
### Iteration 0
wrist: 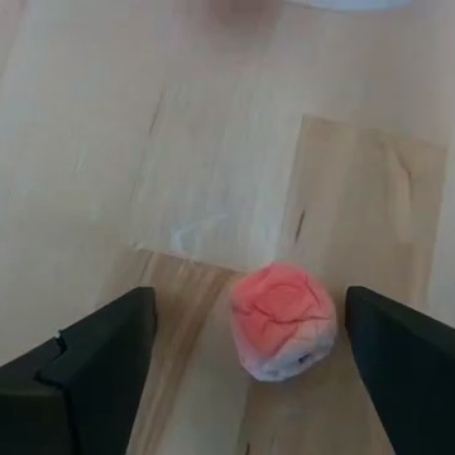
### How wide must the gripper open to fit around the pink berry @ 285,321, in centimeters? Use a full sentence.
The width of the pink berry @ 285,321 is 2.4 centimeters.


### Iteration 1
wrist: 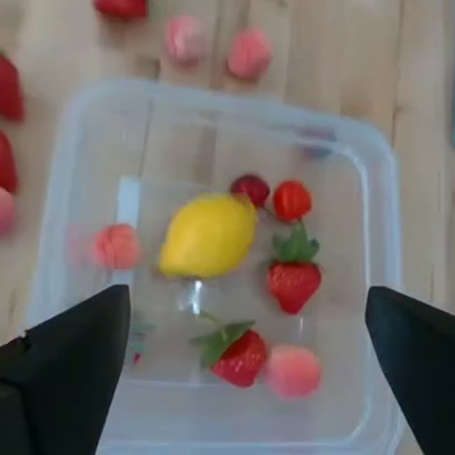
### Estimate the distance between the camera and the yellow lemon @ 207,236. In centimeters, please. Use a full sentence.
From the viewpoint of this photo, the yellow lemon @ 207,236 is 21.7 centimeters away.

